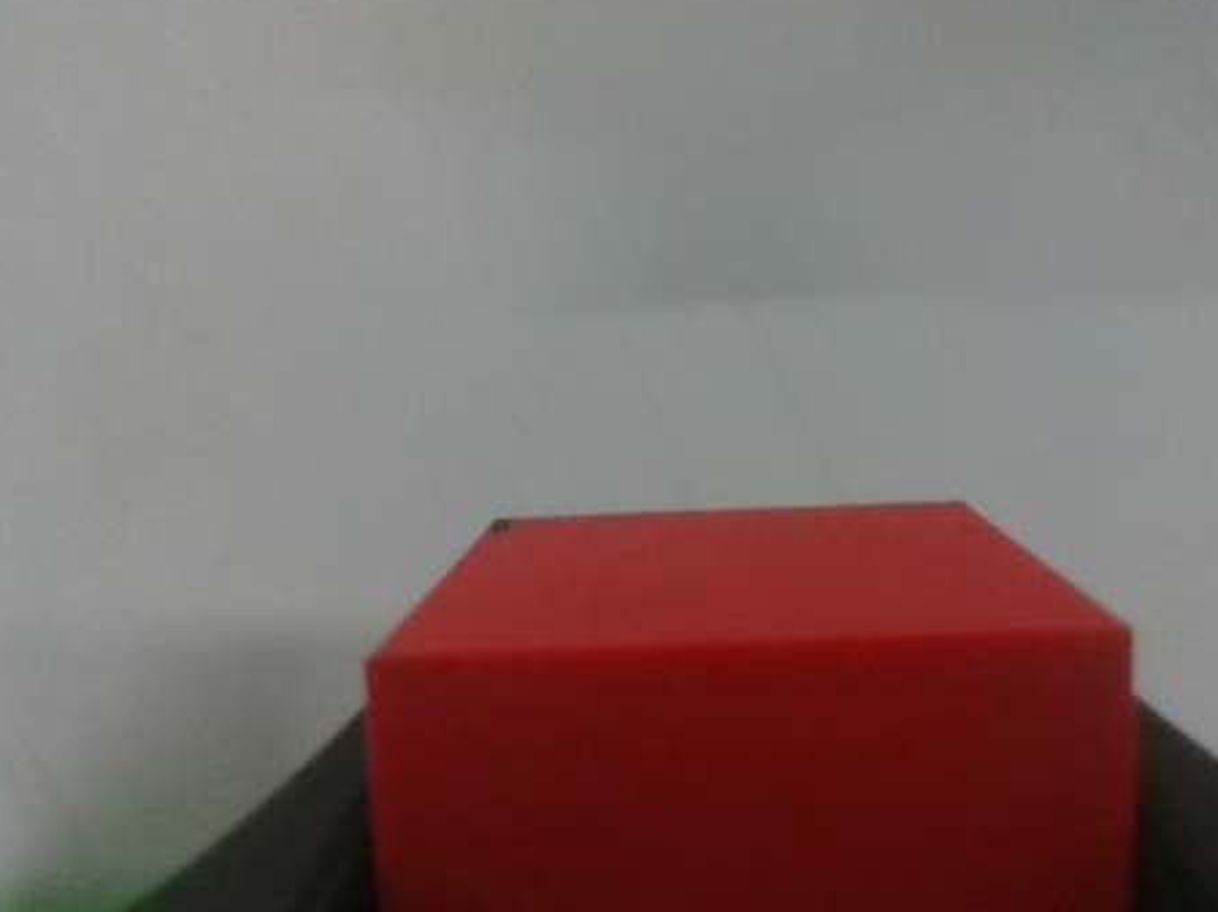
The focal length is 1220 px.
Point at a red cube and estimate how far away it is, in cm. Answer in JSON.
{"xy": [740, 710], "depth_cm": 9.2}
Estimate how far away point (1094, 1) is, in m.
0.226
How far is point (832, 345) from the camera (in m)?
0.221
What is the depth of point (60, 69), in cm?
21.3
